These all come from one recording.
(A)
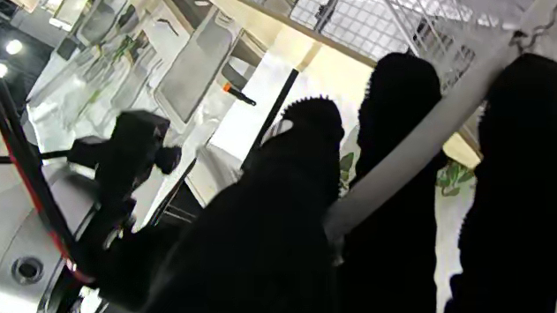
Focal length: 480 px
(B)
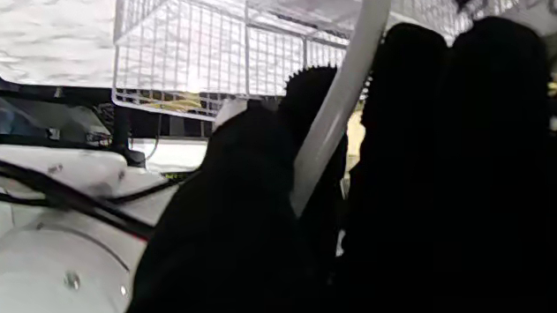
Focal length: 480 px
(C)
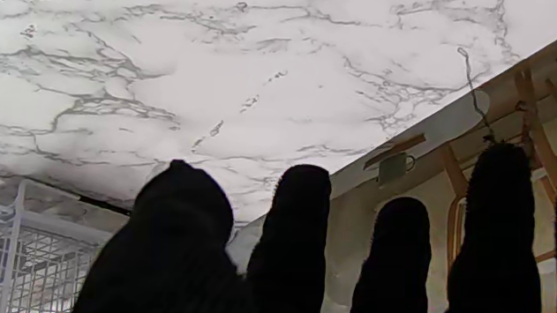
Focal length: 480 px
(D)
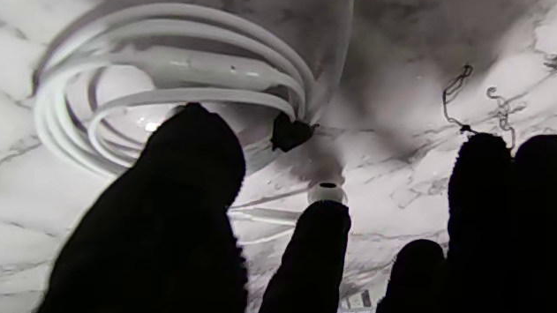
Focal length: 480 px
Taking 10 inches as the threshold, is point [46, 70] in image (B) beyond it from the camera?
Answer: Yes
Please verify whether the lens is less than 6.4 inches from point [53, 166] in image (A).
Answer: No
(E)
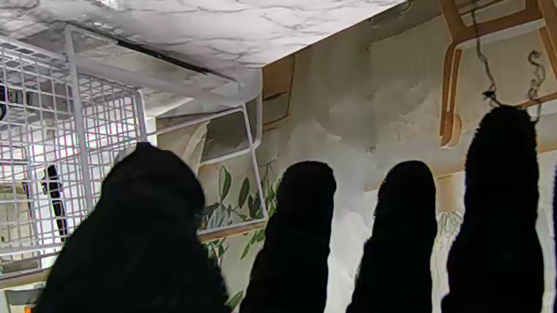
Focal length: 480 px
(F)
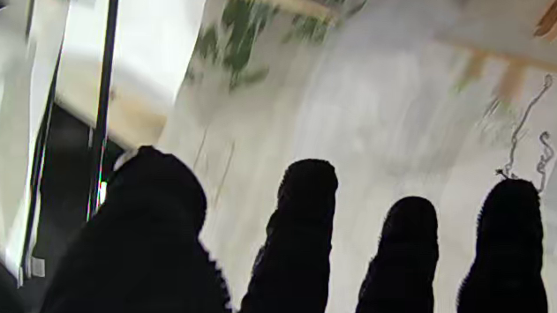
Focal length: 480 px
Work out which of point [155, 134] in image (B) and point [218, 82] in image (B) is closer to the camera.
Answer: In the depth comparison of point [155, 134] in image (B) and point [218, 82] in image (B), the closer one is point [218, 82] in image (B).
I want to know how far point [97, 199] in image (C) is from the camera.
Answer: Relative to the camera, point [97, 199] in image (C) sits at a depth of 18.2 inches.
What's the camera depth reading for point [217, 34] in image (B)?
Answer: The depth of point [217, 34] in image (B) is 28.6 inches.
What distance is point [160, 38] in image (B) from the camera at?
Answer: The distance between the lens and point [160, 38] in image (B) is 29.4 inches.
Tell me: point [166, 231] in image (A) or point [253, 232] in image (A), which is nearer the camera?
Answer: Comparing how far point [166, 231] in image (A) and point [253, 232] in image (A) are from the camera, the nearer is point [253, 232] in image (A).
